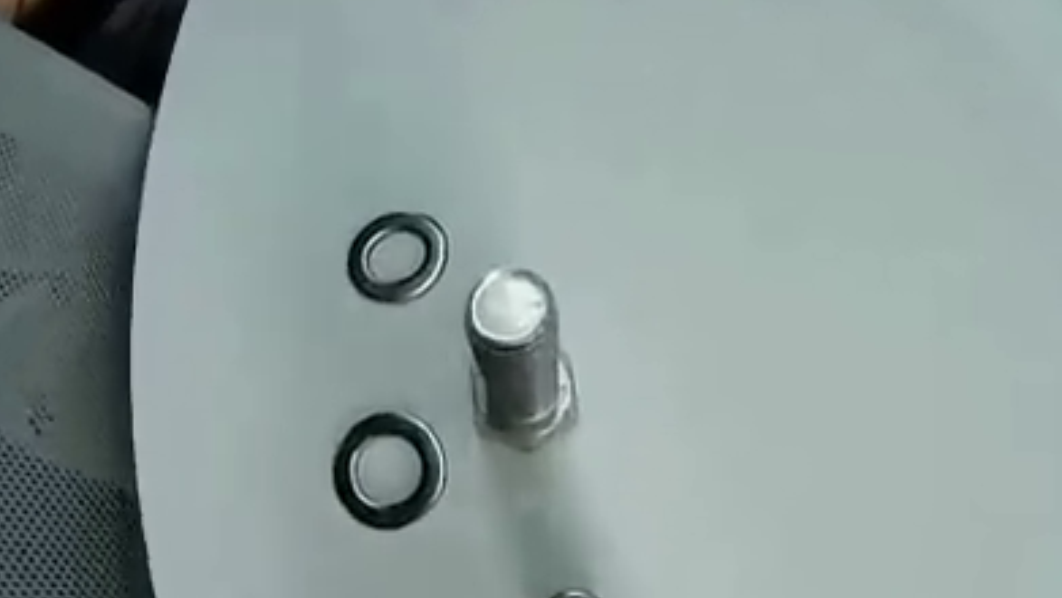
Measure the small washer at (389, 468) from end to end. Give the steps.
True size ≈ 3.5 cm
Endpoints: (389, 414), (389, 528)
Size in the image = 528 − 414 = 114 px
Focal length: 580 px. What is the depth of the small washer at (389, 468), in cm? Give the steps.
Depth = focal length × true size / size in the image = 580 × 3.5 / 114 = 17.8 cm
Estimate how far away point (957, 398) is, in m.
0.18
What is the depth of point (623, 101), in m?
0.22
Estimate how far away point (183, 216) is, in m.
0.20
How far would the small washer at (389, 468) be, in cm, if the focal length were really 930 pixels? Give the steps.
Depth = focal length × true size / size in the image = 930 × 3.5 / 114 = 28.6 cm
